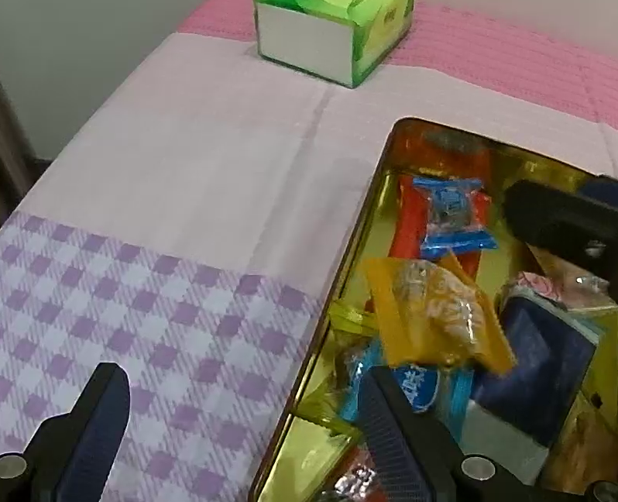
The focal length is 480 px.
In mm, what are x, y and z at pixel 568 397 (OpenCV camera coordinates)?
(128, 69, 199)

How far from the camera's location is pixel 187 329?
0.801 feet

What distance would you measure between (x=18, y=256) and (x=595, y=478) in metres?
0.349

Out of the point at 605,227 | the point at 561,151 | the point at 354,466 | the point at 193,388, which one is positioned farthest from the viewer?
the point at 561,151

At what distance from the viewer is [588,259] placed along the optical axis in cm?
11.6

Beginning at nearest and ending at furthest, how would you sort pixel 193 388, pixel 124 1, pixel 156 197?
pixel 193 388 < pixel 156 197 < pixel 124 1

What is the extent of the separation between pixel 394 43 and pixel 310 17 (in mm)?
105

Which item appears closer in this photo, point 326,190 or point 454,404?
point 454,404

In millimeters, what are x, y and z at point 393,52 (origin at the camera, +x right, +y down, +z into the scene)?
(83, -184, 416)

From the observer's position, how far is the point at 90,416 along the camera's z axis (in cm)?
8.4

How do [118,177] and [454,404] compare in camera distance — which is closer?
[454,404]

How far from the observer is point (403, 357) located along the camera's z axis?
194 millimetres

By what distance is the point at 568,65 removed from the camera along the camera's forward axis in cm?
43.0

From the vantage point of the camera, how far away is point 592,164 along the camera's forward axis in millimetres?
340

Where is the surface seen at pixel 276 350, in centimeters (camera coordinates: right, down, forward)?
(-1.6, 5.1, 23.9)

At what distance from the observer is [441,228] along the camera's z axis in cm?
25.7

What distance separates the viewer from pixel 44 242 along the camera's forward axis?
272 millimetres

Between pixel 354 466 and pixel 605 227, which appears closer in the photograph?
pixel 605 227

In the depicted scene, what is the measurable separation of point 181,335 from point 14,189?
88.9 centimetres

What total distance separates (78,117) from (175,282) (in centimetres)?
70.3

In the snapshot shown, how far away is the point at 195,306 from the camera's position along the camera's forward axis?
0.829 feet

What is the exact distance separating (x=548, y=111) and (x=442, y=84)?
101 mm
